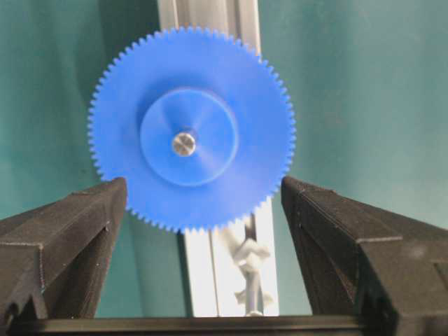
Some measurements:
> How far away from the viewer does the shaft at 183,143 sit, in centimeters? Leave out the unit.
23.7
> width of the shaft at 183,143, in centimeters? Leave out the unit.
1.2
